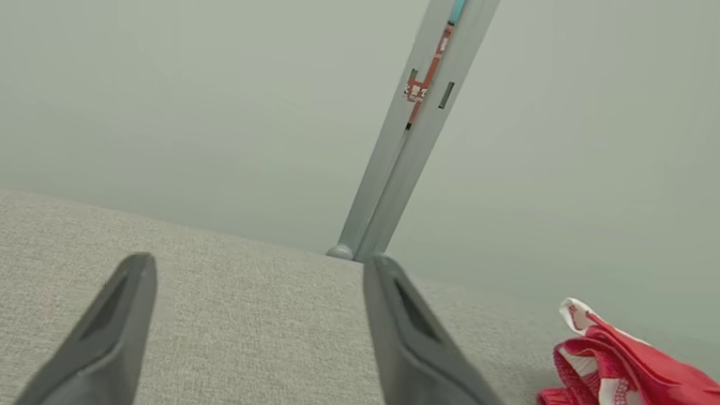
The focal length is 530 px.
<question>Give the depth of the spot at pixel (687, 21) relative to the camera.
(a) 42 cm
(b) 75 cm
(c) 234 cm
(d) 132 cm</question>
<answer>b</answer>
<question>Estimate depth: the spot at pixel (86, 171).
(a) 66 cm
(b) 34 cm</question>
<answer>a</answer>
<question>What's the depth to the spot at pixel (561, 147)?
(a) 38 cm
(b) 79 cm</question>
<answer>b</answer>
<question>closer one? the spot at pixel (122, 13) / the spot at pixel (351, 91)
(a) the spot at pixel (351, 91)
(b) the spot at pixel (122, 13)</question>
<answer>b</answer>
